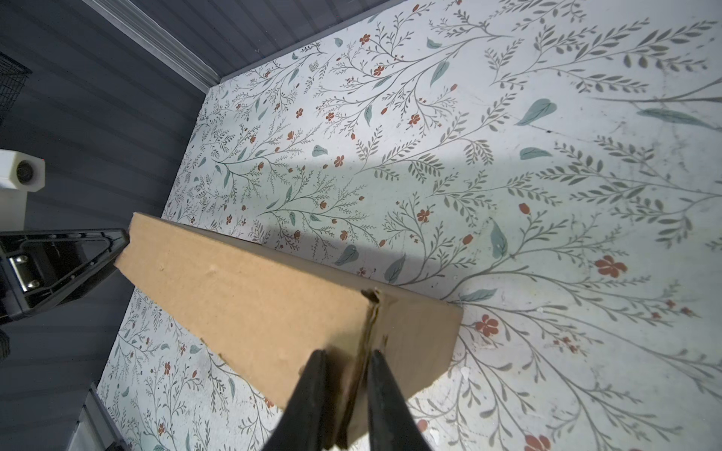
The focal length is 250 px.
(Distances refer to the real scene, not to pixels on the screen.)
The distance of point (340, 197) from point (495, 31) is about 24 cm.
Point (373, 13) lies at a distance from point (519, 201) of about 36 cm.
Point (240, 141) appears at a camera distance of 51 cm.
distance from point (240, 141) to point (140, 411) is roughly 47 cm
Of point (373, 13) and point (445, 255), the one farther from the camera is point (373, 13).
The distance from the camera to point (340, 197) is 33 cm.
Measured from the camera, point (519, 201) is 22 cm away.
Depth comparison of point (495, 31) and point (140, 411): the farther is point (140, 411).
